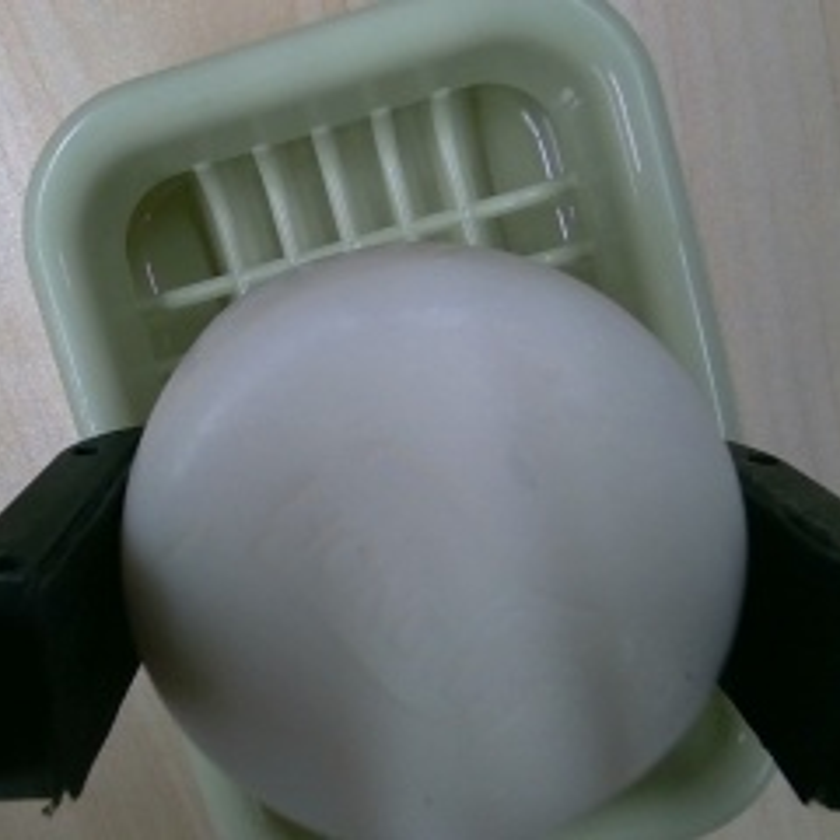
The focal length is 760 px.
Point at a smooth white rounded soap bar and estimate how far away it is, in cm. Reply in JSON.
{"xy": [435, 509], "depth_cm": 6.4}
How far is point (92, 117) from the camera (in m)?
0.095
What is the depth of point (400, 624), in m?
0.066
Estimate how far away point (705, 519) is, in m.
0.069
